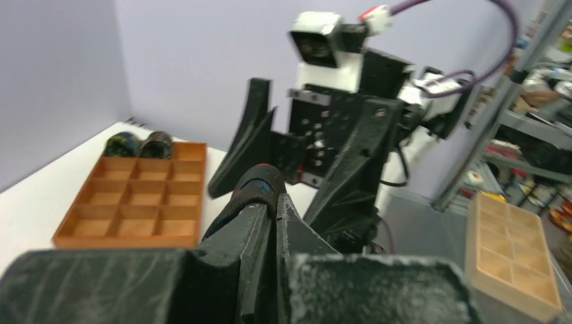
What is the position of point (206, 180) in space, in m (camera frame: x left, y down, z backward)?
(0.211, 0.041, -0.795)

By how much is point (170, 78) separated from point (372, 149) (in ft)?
2.760

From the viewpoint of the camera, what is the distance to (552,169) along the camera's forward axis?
1.154 meters

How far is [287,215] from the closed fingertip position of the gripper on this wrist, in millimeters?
43

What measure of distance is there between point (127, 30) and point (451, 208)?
3.581 feet

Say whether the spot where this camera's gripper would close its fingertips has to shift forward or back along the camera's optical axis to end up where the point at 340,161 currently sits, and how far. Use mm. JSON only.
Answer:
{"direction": "forward", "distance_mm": 70}

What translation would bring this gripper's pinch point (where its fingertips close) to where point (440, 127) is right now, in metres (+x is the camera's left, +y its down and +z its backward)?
(-0.295, -0.087, -0.390)

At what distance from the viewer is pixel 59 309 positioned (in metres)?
0.030

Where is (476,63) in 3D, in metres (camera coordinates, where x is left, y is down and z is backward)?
(-0.471, -0.249, -0.707)

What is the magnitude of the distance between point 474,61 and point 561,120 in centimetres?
27.8

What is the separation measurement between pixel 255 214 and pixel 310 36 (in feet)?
0.584

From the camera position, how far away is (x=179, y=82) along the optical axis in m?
0.900

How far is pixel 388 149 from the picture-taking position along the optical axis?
0.730 ft

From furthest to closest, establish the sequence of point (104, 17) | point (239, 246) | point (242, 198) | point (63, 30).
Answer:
point (104, 17) → point (63, 30) → point (242, 198) → point (239, 246)

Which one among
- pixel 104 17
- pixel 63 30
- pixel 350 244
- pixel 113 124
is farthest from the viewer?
pixel 113 124

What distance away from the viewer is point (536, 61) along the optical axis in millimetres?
609

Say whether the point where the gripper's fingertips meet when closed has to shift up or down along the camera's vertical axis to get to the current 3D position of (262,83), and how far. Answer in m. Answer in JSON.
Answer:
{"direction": "up", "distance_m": 0.094}

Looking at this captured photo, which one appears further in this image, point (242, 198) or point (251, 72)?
point (251, 72)

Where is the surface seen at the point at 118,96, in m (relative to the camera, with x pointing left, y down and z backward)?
(0.529, -0.219, -0.923)

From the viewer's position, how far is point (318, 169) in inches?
11.13

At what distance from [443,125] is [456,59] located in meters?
0.289

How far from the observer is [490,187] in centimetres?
102.9

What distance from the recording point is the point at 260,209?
114 mm

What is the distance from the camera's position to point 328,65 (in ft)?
0.837

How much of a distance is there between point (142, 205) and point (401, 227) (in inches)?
25.15

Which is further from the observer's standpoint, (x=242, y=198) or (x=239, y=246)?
(x=242, y=198)

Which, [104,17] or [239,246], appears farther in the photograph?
[104,17]
